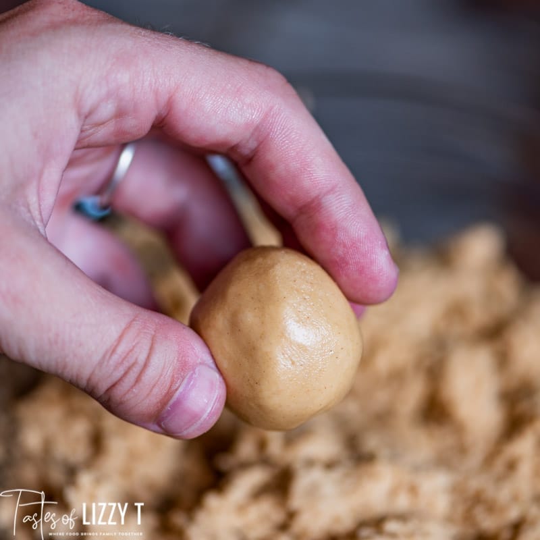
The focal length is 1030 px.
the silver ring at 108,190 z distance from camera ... 23 centimetres
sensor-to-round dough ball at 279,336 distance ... 18 centimetres
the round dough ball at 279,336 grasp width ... 3 centimetres
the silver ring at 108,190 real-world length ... 2 centimetres
